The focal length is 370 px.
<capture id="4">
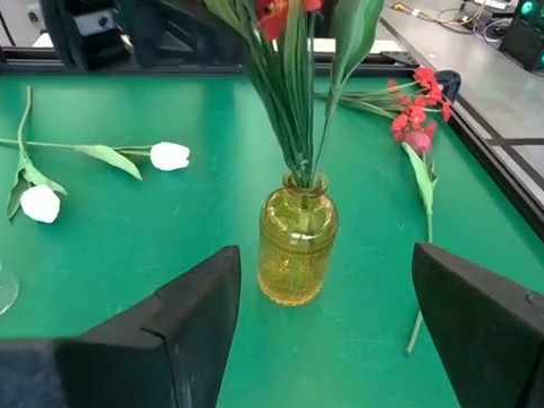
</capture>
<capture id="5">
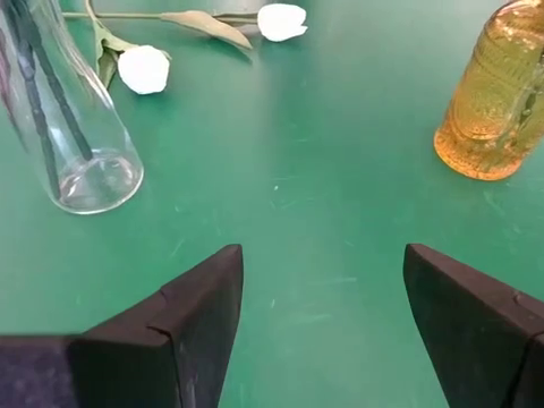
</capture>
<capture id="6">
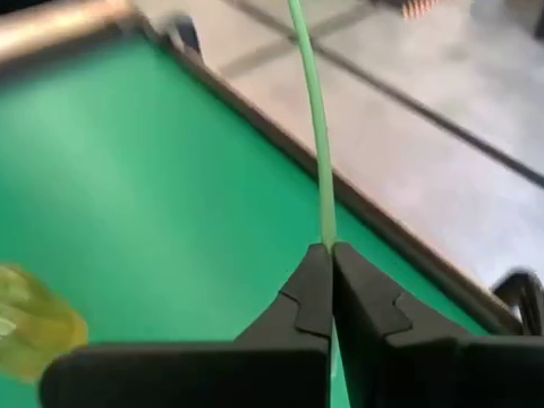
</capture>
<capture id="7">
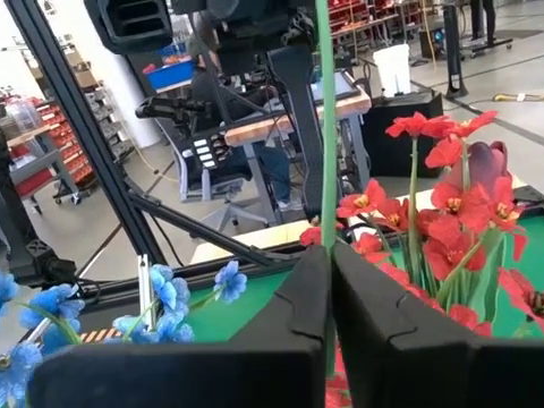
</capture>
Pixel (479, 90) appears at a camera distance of 147.0 inches.
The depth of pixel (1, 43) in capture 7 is 168.6 inches.
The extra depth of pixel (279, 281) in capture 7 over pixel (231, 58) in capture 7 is 15.2 inches.
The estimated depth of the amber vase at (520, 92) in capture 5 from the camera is 7.9 inches.
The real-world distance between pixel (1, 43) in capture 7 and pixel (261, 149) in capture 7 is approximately 152.7 inches.
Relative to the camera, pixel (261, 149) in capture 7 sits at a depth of 89.1 inches.
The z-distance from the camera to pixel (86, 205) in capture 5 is 9.1 inches.
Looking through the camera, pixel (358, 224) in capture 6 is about 15.1 inches away.
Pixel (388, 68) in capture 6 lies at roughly 75.8 inches from the camera.
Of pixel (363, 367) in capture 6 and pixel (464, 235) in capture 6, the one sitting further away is pixel (464, 235) in capture 6.
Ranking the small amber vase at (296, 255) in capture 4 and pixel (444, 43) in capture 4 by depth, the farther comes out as pixel (444, 43) in capture 4.
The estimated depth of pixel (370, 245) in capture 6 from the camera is 14.5 inches.
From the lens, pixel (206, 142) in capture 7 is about 89.8 inches away.
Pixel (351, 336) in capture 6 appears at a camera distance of 3.0 inches.
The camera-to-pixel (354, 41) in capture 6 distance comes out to 81.8 inches.
